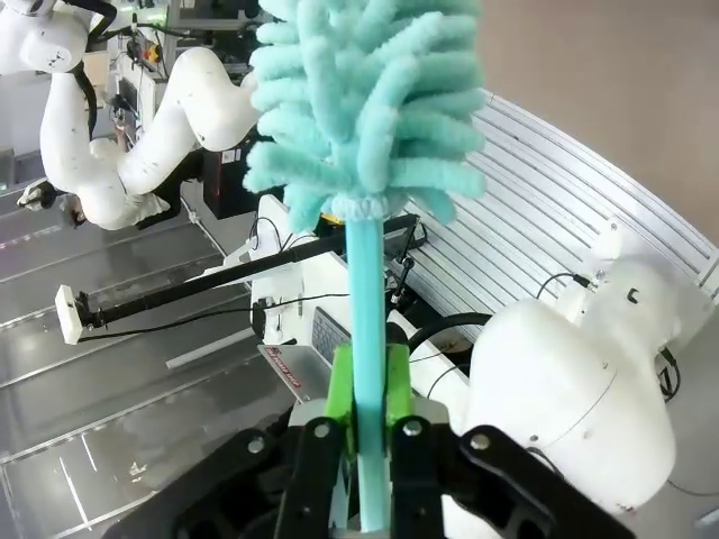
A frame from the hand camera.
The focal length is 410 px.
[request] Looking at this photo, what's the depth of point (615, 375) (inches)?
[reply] 12.3 inches
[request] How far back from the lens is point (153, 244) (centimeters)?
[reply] 377.0 centimeters
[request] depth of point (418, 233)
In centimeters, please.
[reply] 89.4 centimeters
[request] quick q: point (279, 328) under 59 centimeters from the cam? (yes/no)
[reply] No
